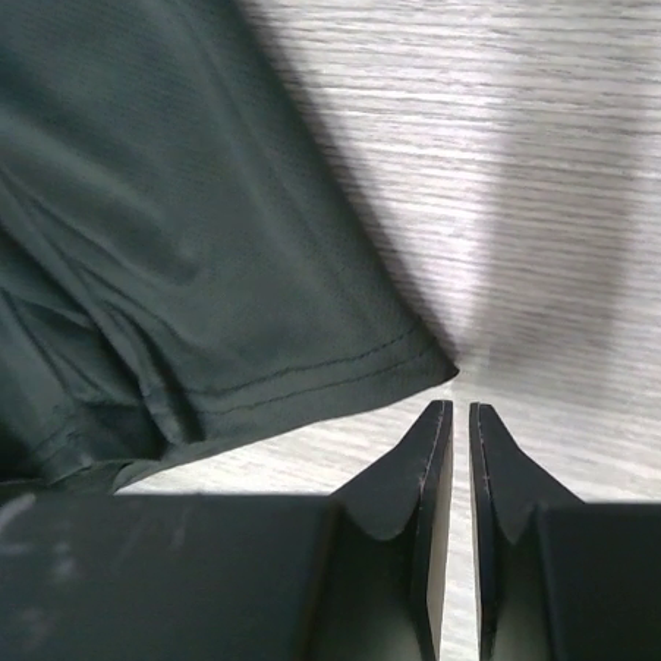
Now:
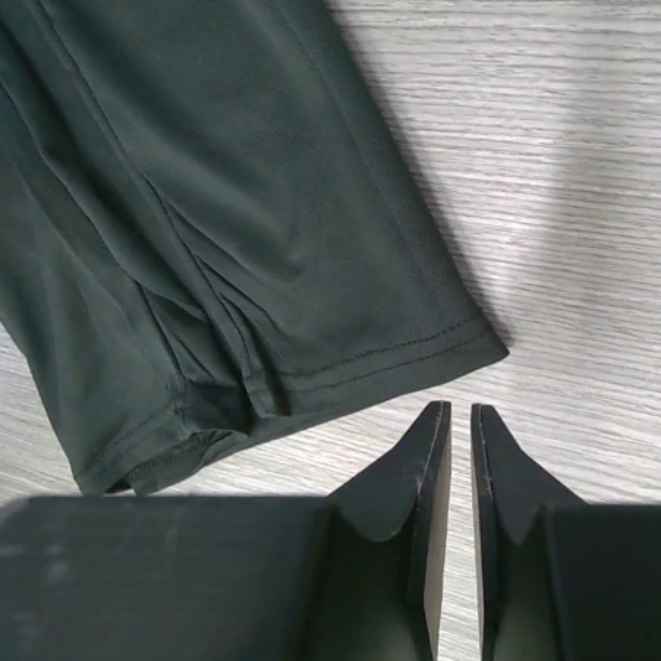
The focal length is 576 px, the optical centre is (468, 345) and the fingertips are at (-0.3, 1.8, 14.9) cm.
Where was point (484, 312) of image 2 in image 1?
[425, 321]
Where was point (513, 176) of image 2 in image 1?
[453, 149]
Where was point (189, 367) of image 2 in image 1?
[78, 385]
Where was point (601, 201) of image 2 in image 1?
[569, 182]
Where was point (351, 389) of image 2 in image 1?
[271, 411]
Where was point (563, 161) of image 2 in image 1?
[518, 129]
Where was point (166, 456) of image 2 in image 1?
[64, 486]
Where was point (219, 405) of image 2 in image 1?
[117, 429]
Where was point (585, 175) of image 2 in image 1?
[548, 147]
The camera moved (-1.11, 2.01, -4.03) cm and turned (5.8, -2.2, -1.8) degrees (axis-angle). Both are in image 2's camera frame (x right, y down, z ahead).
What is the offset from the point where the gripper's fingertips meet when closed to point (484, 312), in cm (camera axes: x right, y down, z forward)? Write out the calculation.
In image 1: (425, 321)
Lens distortion: small
Without the rotation = (425, 321) rotated by (-5.8, 2.2, 1.8) degrees = (447, 378)
Shift in y = 378 - 312 = 66 px
Pixels from centre = 378 - 345 = 33 px
Depth = (focal length * move down - pixels from centre * move ahead) / shift = (576 * 2.01 - 33 * (-4.03)) / 66 = (1157.76 - (-132.99)) / 66 = 1290.75 / 66 = 19.6 cm
Right of the camera = (x - centre x) * depth / focal length = (484 - 468) * 19.6 / 576 = 0.5 cm
Down from the camera = (y - centre y) * depth / focal length = (312 - 345) * 19.6 / 576 = -1.1 cm
From the fingertips = (right, down, depth) - fingertips = (0.5, -1.1, 19.6) - (-0.3, 1.8, 14.9) = (0.8, -2.9, 4.7) cm
Between the fingers? no
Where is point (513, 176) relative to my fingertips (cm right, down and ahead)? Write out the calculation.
In image 1: (453, 149)
Lens distortion: small
Without the rotation = (453, 149) rotated by (-5.8, 2.2, 1.8) degrees = (480, 212)
Shift in y = 212 - 176 = 36 px
Pixels from centre = 212 - 345 = -133 px
Depth = (focal length * move down - pixels from centre * move ahead) / shift = (576 * 2.01 - (-133) * (-4.03)) / 36 = (1157.76 - 535.99) / 36 = 621.77 / 36 = 17.3 cm
Right of the camera = (x - centre x) * depth / focal length = (513 - 468) * 17.3 / 576 = 1.4 cm
Down from the camera = (y - centre y) * depth / focal length = (176 - 345) * 17.3 / 576 = -5.1 cm
From the fingertips = (right, down, depth) - fingertips = (1.4, -5.1, 17.3) - (-0.3, 1.8, 14.9) = (1.7, -6.9, 2.4) cm
Between the fingers? no
